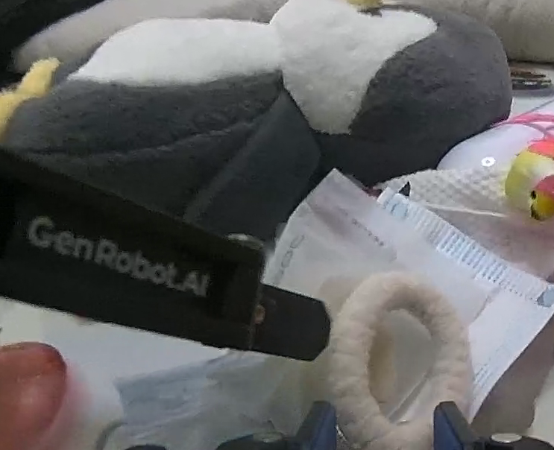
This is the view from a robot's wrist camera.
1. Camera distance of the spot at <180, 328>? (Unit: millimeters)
I'd estimate 97 mm.
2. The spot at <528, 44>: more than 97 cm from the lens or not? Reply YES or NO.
NO
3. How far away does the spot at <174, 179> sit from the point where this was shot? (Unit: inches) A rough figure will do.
It's about 11 in away.
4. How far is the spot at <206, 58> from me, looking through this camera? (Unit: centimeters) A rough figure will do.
Maybe 29 cm.
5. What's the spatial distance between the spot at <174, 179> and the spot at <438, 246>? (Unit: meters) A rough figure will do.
About 0.13 m.
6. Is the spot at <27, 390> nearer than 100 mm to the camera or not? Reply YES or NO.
NO
